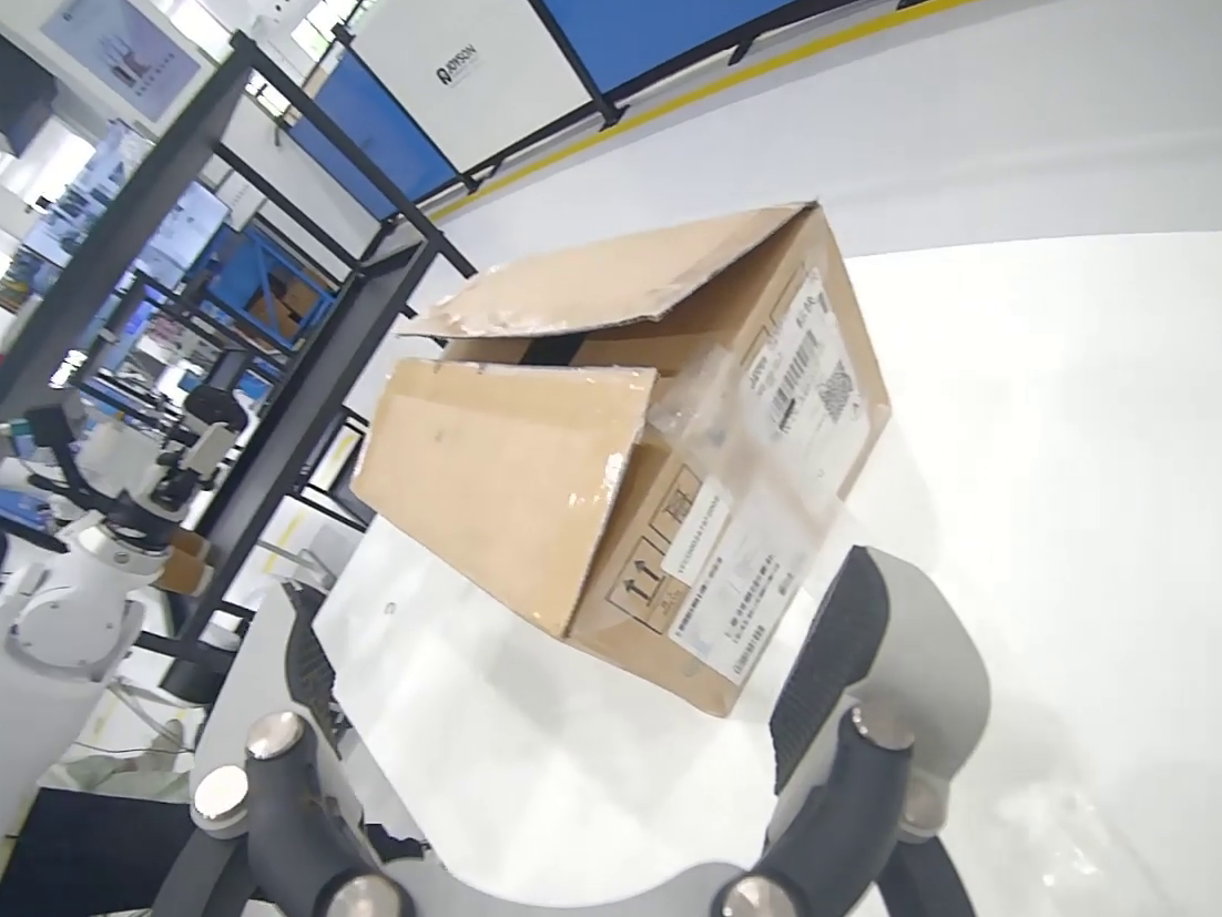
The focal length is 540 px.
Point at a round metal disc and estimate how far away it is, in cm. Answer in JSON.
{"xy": [759, 913], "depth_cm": 5.6}
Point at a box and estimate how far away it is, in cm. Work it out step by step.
Position in the image: (729, 405)
Endpoints: (519, 612), (730, 216)
Span in the image = √((730 - 519)² + (612 - 216)²) = 449 px
Physical span ≈ 21.7 cm
Distance = focal length × physical span / span in the image = 540 × 21.7 / 449 = 26.1 cm
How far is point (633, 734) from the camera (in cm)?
37.8
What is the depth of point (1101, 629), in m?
0.241
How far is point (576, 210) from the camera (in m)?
2.301
